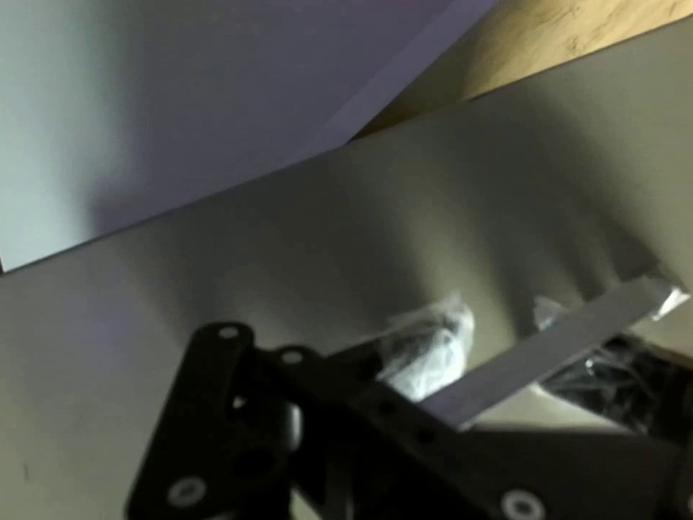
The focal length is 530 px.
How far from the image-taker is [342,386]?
10.3cm

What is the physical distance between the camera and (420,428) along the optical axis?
85 millimetres

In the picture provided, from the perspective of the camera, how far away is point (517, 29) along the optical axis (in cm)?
35.2

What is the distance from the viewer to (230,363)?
0.111m

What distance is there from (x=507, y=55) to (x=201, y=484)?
0.366 metres

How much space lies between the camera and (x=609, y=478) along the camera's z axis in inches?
3.17

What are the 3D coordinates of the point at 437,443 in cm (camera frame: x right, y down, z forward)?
(1.4, 2.8, 8.1)

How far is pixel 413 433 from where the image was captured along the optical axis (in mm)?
84

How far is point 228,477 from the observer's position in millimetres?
81

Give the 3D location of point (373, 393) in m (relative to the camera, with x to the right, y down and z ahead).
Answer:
(0.005, 0.024, 0.096)

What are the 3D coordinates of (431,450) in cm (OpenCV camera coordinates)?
(1.3, 2.9, 8.0)

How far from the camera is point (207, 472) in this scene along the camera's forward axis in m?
0.082

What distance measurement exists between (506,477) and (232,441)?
0.144 ft

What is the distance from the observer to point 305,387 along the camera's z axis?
0.343 ft

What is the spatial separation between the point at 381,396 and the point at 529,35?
344 mm
